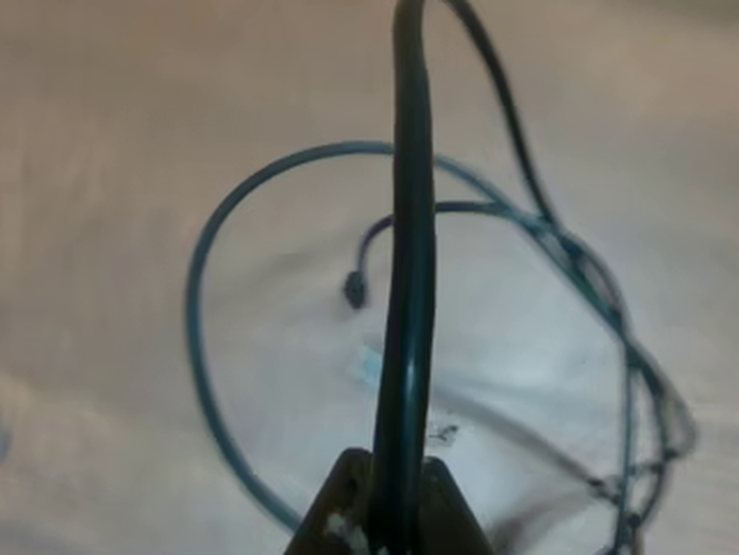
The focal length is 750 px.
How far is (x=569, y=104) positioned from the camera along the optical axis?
475mm

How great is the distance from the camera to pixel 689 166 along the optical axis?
0.467 metres

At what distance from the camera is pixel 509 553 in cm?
41.7

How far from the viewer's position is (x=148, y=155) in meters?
0.465

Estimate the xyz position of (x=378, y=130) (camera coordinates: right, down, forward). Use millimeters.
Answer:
(6, -94, 470)

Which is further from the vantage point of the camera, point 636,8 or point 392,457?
point 636,8

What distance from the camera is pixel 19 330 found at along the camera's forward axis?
44.2 centimetres

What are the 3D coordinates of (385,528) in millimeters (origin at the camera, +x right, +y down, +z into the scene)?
(2, 26, 79)

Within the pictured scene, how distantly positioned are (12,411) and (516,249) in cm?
30.4

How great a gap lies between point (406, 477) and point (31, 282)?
41.8cm

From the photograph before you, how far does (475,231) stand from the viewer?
1.497 ft

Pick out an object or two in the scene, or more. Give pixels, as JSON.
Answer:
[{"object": "thin black cables", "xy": [401, 157]}]

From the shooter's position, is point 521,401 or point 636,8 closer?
point 521,401

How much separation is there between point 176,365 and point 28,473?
0.096 m

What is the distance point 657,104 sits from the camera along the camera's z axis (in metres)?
0.476

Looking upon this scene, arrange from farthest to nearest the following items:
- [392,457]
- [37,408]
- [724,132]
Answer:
[724,132] > [37,408] > [392,457]

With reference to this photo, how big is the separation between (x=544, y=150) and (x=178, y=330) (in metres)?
0.250

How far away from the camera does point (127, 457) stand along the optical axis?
1.400 feet
